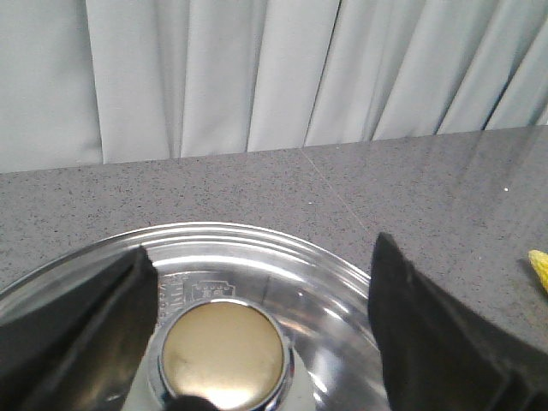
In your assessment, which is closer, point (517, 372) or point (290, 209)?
point (517, 372)

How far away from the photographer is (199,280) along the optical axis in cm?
25.3

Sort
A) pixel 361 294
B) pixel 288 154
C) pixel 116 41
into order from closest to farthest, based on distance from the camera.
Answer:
pixel 361 294 < pixel 116 41 < pixel 288 154

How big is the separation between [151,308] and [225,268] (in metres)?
0.156

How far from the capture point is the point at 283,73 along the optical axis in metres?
0.538

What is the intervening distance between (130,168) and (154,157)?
3.5 cm

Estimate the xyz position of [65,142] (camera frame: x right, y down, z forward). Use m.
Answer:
(-0.237, -0.050, 0.480)

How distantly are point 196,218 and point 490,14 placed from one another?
0.519m

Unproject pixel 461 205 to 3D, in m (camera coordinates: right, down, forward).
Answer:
(0.253, 0.025, 0.575)

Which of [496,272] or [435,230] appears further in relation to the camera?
[435,230]

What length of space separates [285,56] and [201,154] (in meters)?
0.170

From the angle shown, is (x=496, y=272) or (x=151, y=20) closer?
(x=151, y=20)

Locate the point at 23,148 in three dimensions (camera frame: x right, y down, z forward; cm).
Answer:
(-27.6, -4.2, 46.5)

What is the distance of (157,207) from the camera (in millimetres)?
470

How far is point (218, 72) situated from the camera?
0.505 meters

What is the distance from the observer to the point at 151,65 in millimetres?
459

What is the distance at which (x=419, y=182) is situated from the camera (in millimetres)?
602

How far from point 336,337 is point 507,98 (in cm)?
68.2

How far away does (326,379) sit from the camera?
9.72 inches

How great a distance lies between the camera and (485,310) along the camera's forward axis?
1.396 feet

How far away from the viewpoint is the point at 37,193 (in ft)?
1.500

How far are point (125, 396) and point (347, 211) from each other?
1.481 ft

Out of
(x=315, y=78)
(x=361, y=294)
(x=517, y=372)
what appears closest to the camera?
(x=517, y=372)
